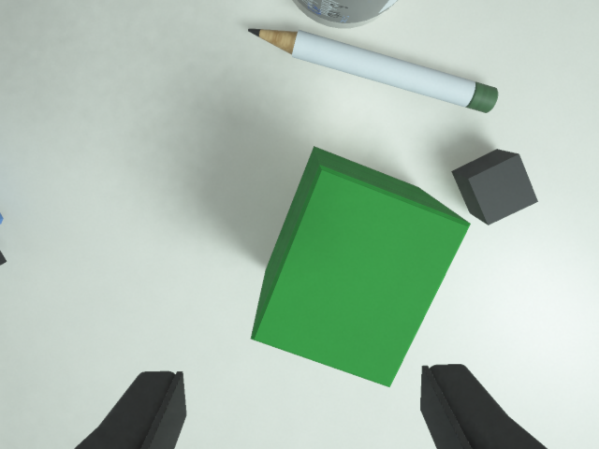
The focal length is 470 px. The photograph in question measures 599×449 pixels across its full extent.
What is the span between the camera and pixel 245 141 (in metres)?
0.23

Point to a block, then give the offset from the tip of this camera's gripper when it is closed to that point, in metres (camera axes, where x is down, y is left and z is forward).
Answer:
(355,267), offset (-0.025, -0.019, 0.051)

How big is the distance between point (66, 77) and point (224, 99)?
2.95 inches

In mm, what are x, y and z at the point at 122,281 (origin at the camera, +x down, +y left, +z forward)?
(30, 94, 247)

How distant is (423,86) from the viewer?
0.21 metres

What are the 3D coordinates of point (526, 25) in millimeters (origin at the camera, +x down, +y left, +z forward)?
(-92, -105, 215)

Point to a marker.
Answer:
(382, 68)

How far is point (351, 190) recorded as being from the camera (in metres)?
0.16

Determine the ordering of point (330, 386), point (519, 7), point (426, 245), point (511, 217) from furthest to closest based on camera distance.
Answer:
point (330, 386)
point (511, 217)
point (519, 7)
point (426, 245)

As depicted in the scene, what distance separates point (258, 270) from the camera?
245 millimetres

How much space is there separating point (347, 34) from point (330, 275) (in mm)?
119

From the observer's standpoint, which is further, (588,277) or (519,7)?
(588,277)

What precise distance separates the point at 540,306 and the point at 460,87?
0.13 meters

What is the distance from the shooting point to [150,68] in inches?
8.66

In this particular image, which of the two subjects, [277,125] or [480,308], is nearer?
[277,125]

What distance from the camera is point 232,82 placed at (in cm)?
22.1

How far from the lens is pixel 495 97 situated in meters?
0.21

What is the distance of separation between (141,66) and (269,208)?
0.09 metres

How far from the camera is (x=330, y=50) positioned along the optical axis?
0.21 metres
